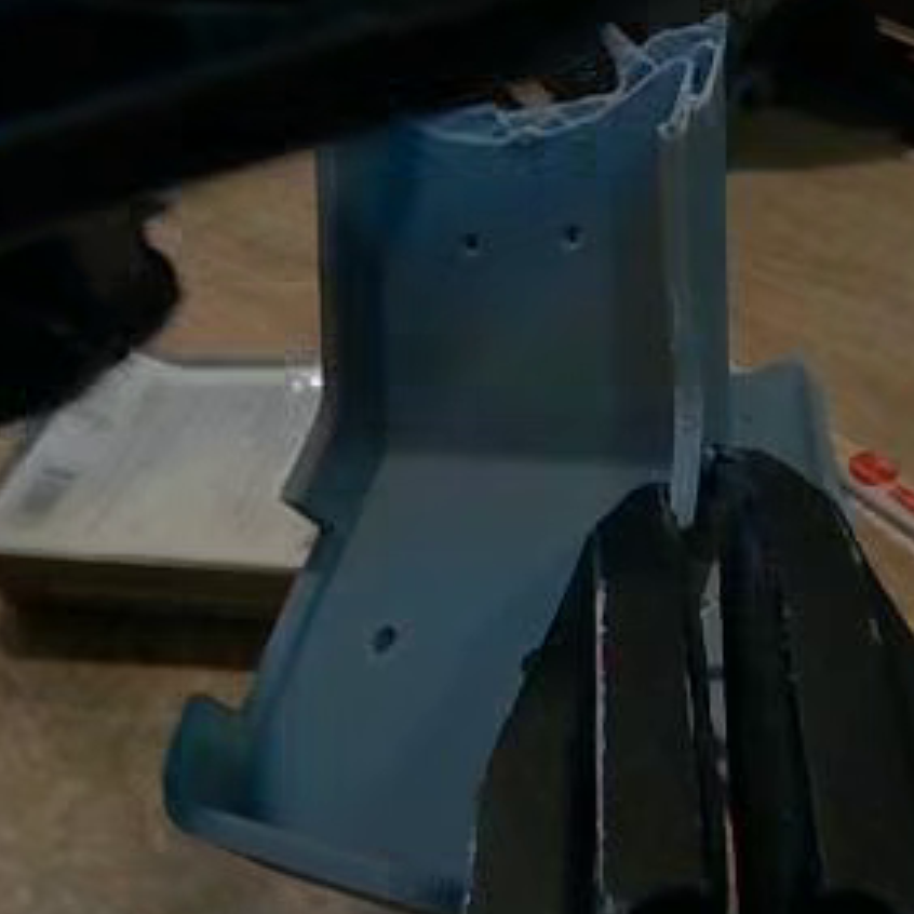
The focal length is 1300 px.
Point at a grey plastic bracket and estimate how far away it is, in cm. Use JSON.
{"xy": [526, 254], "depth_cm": 13.9}
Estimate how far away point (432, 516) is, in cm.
13.9
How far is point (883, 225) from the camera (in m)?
0.39
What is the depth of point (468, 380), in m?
0.14
